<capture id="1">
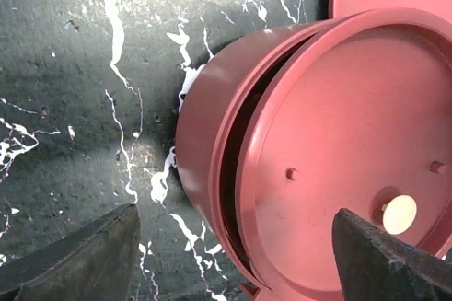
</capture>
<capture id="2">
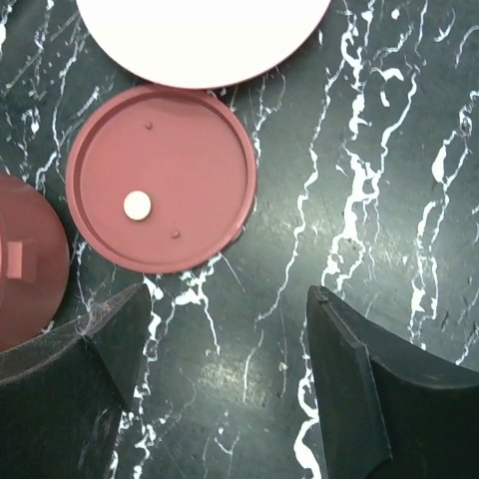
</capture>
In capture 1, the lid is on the right.
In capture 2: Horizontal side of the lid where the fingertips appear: right
